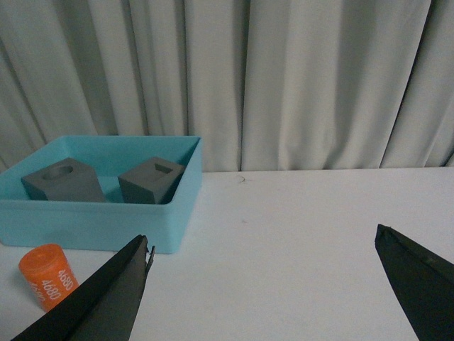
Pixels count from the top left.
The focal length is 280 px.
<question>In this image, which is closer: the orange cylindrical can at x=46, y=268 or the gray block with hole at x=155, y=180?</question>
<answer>the orange cylindrical can</answer>
